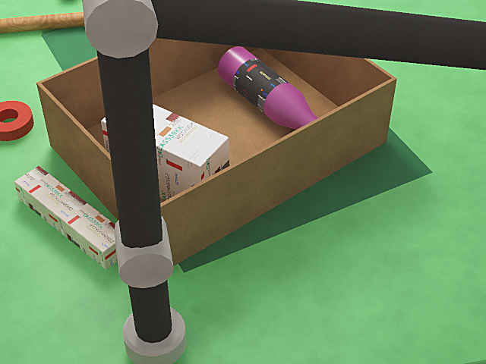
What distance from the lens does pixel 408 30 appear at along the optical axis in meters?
0.713

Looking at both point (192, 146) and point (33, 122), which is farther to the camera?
point (33, 122)

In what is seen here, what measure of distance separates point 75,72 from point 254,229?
13.33 inches

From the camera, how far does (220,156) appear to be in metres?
1.110

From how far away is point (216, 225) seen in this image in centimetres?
109.5

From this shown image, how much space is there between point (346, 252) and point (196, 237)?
0.199 metres

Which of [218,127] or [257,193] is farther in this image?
[218,127]

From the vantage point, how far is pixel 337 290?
41.76 inches

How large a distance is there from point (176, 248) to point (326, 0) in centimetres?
65.2

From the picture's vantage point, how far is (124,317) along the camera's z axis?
3.387 feet

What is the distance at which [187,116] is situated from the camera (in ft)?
4.228

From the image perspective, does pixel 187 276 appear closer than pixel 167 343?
No

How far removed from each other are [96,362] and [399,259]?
40.7cm

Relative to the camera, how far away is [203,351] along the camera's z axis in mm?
998

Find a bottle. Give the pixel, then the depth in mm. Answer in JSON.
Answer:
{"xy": [264, 89], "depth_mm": 1251}

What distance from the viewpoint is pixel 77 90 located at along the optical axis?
1.210 meters

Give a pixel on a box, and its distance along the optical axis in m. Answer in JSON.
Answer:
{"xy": [69, 215], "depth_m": 1.101}

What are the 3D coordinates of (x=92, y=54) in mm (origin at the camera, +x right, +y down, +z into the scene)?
(-252, -212, 1402)

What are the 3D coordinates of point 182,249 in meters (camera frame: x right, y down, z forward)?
(-0.078, 0.087, 1.079)
